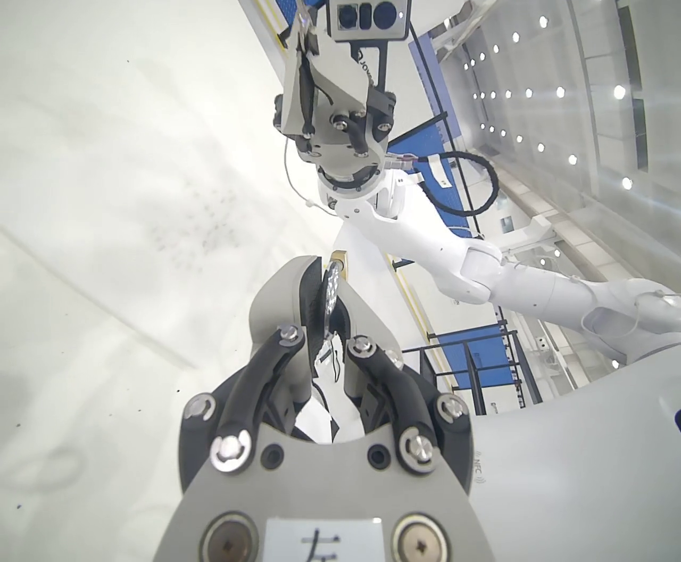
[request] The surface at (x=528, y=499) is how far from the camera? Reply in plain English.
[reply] Roughly 272 millimetres.
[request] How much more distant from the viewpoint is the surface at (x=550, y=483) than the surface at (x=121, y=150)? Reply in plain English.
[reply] About 43 millimetres.
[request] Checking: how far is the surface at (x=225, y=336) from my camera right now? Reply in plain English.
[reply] 282 millimetres or so.
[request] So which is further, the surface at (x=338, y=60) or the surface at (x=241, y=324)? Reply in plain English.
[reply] Probably the surface at (x=241, y=324).
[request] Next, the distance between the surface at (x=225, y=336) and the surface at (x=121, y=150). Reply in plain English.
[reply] Approximately 208 millimetres.
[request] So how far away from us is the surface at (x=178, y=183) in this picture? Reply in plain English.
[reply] About 273 millimetres.
